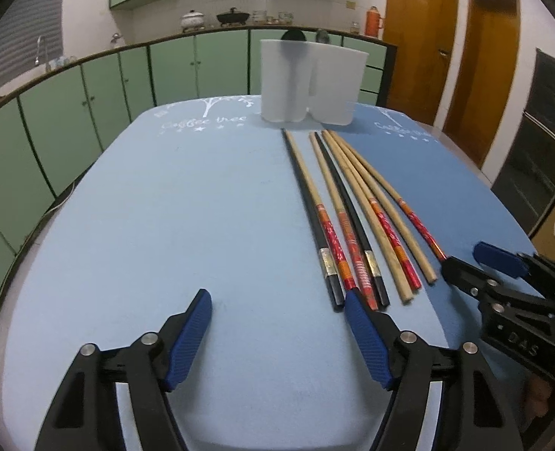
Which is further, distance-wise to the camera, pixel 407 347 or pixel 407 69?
pixel 407 69

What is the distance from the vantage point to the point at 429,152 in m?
0.292

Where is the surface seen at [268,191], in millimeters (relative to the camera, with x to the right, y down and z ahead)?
(-7, -28, 192)

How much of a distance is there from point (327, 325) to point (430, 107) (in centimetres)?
299.4

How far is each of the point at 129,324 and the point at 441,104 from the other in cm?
312.3

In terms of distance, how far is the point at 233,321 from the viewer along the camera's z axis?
0.373 ft

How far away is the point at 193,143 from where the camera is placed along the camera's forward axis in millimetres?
256

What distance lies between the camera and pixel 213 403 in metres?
0.082

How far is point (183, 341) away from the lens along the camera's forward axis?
0.076m

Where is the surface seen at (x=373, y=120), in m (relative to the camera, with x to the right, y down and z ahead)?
(0.171, -0.189, 0.359)

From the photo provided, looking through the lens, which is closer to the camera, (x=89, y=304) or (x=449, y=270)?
(x=89, y=304)

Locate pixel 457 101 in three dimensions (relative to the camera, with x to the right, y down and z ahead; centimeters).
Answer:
(204.5, -143.3, 175.6)

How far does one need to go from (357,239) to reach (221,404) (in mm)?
134

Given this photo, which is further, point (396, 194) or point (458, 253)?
point (396, 194)

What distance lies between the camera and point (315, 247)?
0.152 meters

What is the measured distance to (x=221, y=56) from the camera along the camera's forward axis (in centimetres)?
149.9

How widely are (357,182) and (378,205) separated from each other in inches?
1.26

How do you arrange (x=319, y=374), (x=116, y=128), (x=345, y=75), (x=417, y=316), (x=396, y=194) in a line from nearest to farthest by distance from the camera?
(x=319, y=374) → (x=417, y=316) → (x=396, y=194) → (x=345, y=75) → (x=116, y=128)

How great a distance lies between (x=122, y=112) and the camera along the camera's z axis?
1341 mm

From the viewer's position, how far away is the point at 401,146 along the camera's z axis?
11.35 inches

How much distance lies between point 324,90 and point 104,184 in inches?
12.10

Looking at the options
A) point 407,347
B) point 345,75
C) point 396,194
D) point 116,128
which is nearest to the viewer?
point 407,347

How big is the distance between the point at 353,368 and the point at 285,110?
0.311 m
